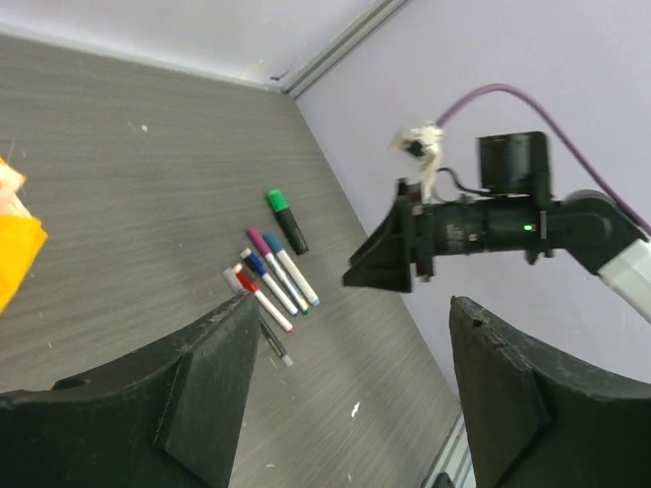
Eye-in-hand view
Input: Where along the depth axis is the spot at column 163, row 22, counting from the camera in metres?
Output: 0.601 meters
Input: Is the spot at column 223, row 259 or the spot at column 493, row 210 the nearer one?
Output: the spot at column 493, row 210
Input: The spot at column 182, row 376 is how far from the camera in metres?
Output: 0.086 meters
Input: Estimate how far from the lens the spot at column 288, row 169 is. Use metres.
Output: 0.763 meters
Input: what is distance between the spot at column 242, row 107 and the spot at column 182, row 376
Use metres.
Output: 0.717 meters
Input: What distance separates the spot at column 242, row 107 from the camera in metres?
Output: 0.747 meters
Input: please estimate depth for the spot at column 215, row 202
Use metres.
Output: 0.590 meters
